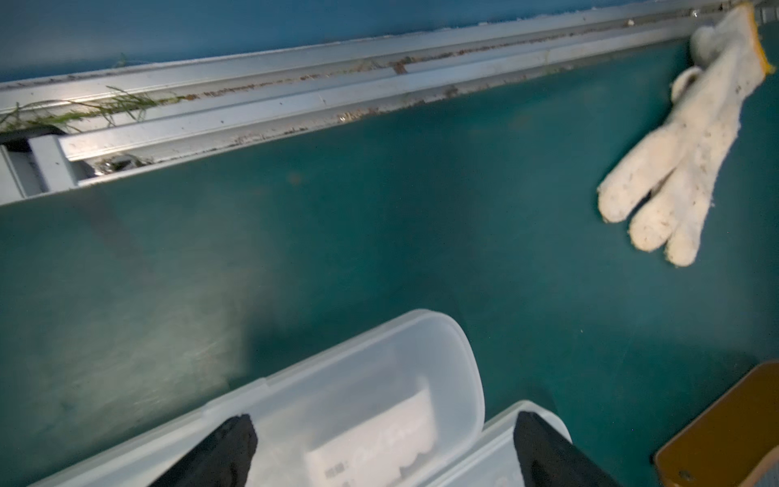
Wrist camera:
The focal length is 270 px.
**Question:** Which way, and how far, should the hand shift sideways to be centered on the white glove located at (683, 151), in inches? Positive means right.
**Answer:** 8.3

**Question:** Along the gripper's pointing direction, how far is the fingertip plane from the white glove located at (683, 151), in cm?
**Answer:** 14.4

